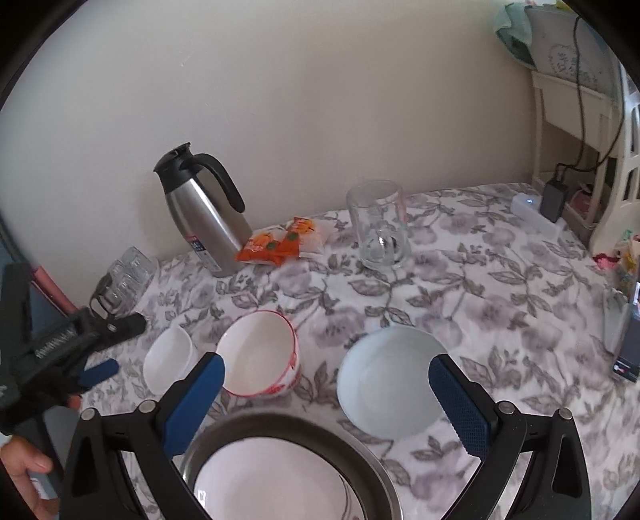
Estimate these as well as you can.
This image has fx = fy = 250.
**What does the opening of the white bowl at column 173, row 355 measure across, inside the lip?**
10.3 cm

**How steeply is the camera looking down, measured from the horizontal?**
41°

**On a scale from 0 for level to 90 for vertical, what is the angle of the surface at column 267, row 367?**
0°

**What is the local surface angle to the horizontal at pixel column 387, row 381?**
12°

